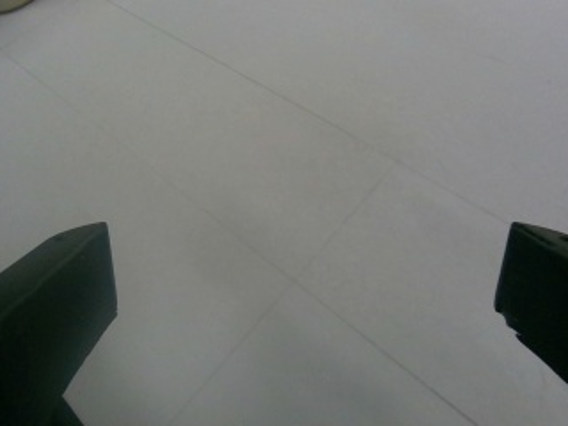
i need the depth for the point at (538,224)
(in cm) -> 20.0 centimeters, roughly.
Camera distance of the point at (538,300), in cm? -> 8.1 centimeters or so.
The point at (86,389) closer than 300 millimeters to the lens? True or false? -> true
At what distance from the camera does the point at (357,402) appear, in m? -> It's about 0.164 meters away.
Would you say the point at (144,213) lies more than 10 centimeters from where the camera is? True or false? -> true
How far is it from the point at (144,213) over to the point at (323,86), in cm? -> I get 14.1 centimeters.
